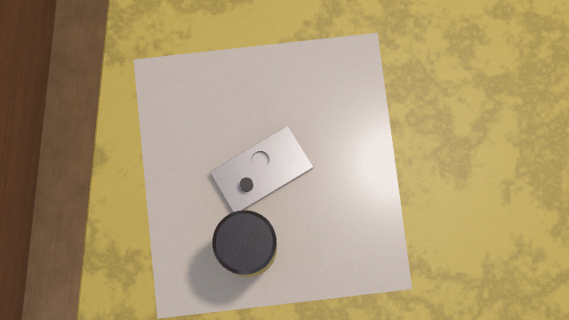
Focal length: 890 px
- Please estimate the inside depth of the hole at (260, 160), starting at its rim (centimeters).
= 0.9
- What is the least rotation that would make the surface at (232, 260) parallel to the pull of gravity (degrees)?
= 90
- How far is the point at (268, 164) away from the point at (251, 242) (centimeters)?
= 15.1
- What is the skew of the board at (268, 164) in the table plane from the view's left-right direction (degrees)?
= 31
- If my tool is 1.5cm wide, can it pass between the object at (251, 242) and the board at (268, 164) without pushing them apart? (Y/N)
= N
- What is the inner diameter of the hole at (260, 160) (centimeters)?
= 2.1
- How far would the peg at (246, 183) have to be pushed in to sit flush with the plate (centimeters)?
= 1.4
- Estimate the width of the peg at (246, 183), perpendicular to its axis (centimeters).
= 1.5
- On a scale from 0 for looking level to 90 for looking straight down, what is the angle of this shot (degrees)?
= 81
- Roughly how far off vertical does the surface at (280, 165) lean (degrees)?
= 90
